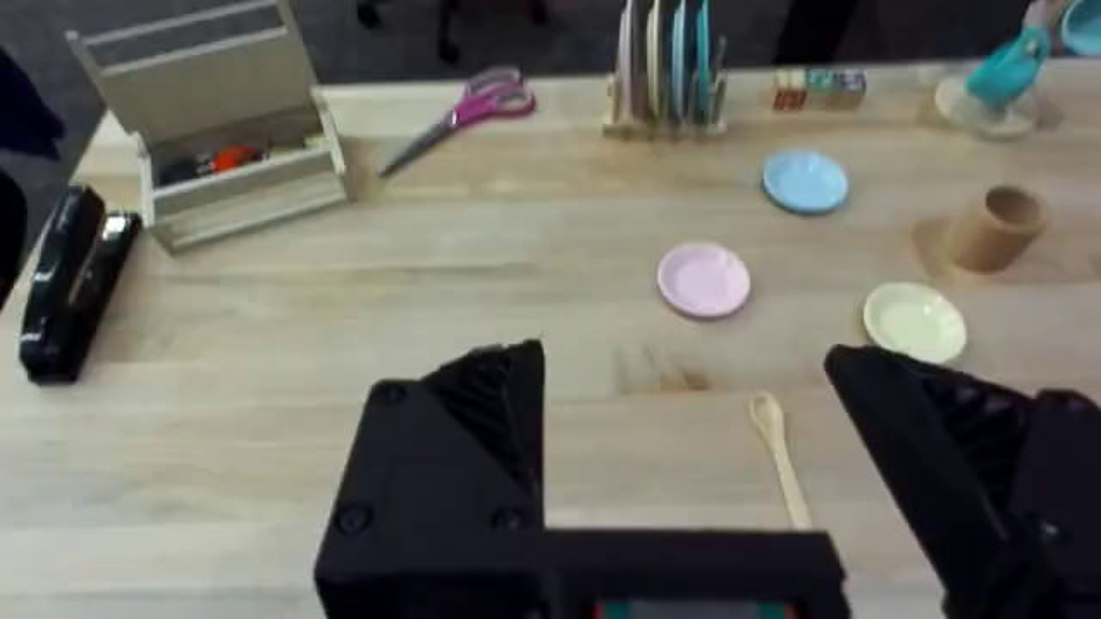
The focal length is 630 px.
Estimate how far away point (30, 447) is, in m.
0.495
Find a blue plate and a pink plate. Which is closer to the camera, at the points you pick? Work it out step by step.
Blue plate: pixel (804, 174), depth: about 61.8 cm
Pink plate: pixel (701, 272), depth: about 55.7 cm
Comparison: 55.7 < 61.8
Closer to the camera: pink plate
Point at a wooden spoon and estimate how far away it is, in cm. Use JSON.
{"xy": [766, 413], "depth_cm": 48.7}
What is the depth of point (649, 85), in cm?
59.4
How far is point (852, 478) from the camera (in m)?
0.459
